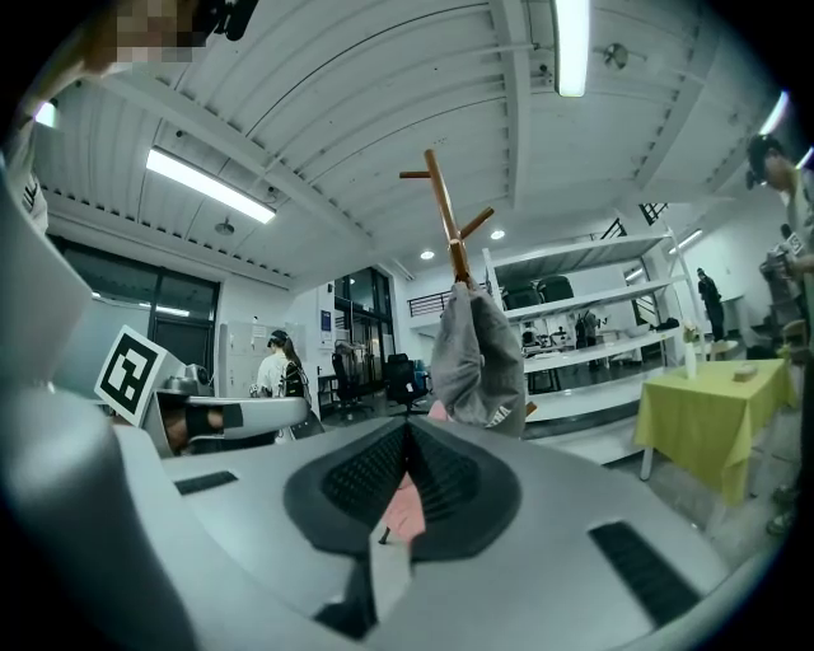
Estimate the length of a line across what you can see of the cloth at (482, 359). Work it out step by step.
True size: about 12.4 cm
Endpoints: (433, 359), (522, 359)
Apparent size = 522 - 433 = 89 px
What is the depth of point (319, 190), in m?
1.480
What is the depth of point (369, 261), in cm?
254.2
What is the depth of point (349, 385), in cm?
314.4
